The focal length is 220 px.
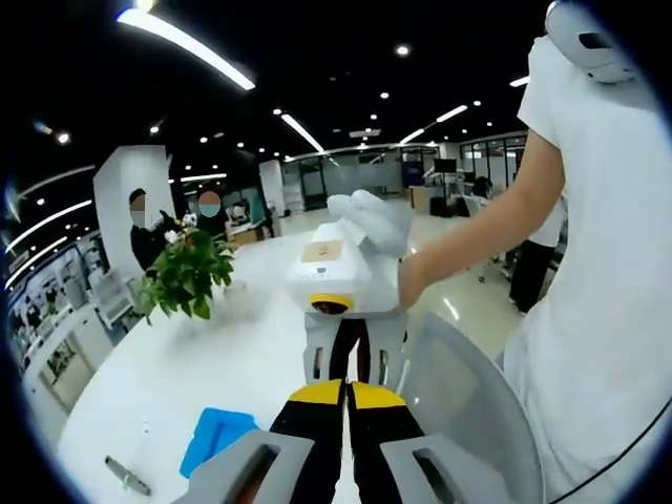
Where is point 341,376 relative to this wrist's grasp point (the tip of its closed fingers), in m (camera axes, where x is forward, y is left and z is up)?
(0.054, 0.009, -0.028)

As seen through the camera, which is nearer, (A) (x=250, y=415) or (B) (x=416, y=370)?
(A) (x=250, y=415)

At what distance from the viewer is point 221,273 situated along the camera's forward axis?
61.8cm

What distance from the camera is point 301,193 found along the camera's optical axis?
5.726m

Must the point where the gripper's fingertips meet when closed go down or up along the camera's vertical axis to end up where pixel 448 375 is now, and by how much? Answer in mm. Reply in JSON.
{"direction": "down", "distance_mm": 112}

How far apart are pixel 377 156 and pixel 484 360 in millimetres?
5974

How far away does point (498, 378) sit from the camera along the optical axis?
0.226 meters

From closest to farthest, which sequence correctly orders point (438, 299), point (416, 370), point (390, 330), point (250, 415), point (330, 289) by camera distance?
1. point (330, 289)
2. point (390, 330)
3. point (250, 415)
4. point (416, 370)
5. point (438, 299)

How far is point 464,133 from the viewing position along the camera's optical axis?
4.519 meters

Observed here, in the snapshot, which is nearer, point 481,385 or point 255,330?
point 481,385

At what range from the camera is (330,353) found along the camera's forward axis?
167 mm

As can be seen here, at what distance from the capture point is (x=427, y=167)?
541.0cm

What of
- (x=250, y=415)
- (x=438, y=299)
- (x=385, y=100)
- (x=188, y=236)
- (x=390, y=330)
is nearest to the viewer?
(x=390, y=330)

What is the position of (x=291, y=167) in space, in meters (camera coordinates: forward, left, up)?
(5.414, 1.544, 2.844)

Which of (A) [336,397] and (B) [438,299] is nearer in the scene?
(A) [336,397]

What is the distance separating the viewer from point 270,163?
526.8cm

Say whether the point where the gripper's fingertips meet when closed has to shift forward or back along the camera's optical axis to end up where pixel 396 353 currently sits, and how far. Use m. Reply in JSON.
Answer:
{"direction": "forward", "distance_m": 0.036}

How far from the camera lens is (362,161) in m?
5.328

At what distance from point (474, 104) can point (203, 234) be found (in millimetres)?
4942

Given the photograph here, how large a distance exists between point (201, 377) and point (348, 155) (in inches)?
231.79

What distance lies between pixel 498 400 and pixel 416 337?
20.7 cm

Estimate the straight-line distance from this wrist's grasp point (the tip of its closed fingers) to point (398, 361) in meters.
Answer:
0.048

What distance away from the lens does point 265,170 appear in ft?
17.550

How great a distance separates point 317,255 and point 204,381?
0.556 meters

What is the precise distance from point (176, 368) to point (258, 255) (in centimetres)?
95.5

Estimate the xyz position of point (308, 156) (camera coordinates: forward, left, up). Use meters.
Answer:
(5.312, 1.074, 3.088)

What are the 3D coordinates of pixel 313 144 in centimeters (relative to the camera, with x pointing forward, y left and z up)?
(500.9, 90.0, 330.5)
